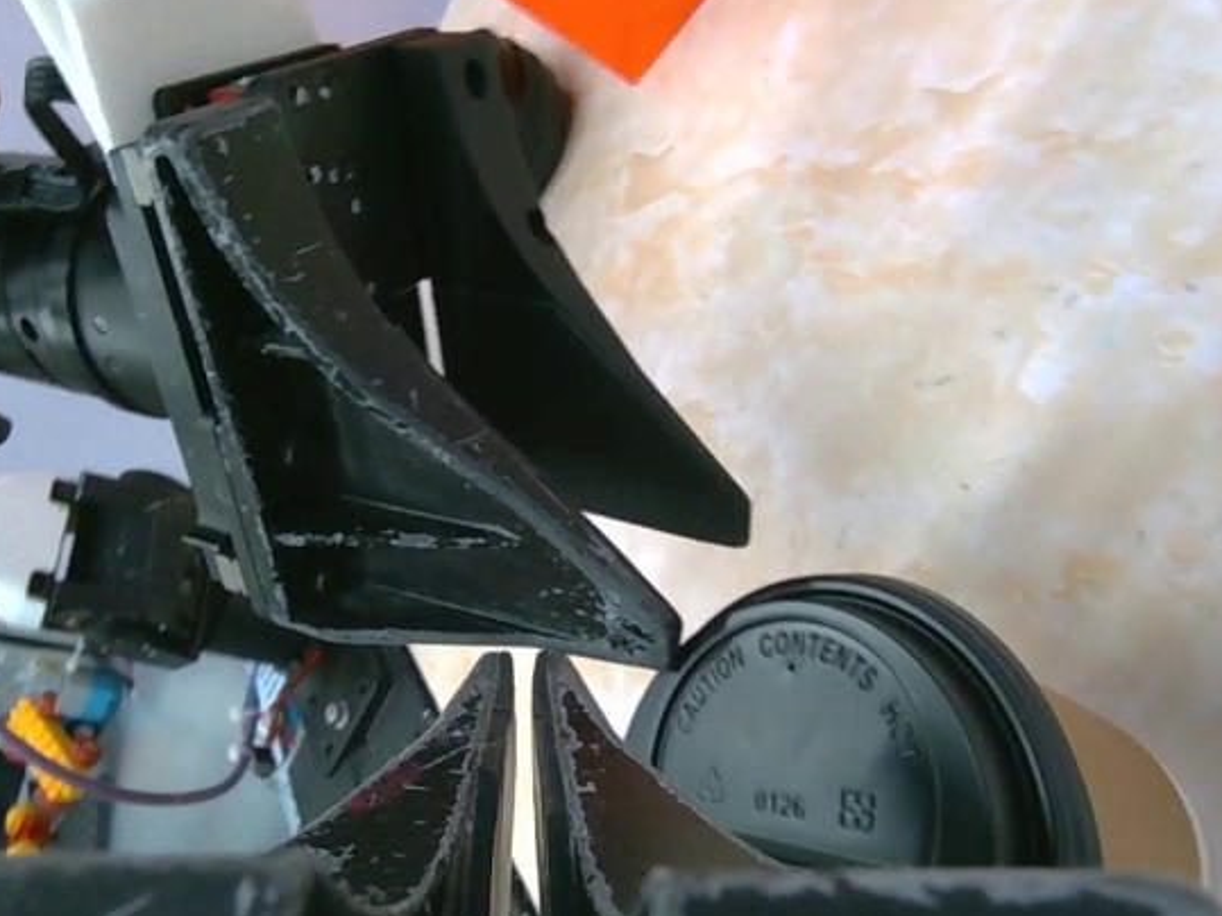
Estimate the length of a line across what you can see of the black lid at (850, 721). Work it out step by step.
Actual span ≈ 7.5 cm
Edge pixels: (633, 721), (1055, 721)
Apparent span = 1055 - 633 = 422 px
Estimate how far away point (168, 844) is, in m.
0.666
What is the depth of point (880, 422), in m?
0.292
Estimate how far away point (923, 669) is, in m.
0.146
